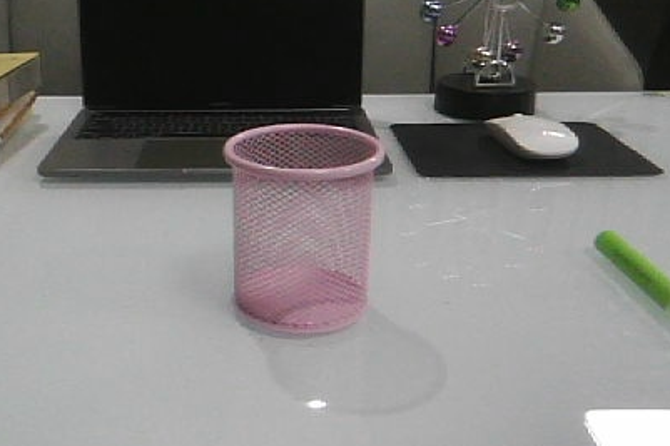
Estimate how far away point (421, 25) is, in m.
1.136
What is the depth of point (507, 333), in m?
0.469
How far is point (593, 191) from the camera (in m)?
0.679
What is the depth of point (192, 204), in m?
0.662
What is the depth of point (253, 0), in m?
0.862
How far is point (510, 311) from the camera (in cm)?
49.4
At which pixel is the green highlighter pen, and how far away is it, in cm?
(614, 248), 53.5 cm
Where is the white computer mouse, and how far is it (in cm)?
(533, 136), 73.3 cm
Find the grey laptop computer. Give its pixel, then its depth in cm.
(203, 27), 86.9 cm
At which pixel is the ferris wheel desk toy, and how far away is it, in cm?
(488, 91), 86.8 cm
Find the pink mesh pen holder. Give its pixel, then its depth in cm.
(303, 192), 42.7 cm
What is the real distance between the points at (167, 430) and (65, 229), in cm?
26.4
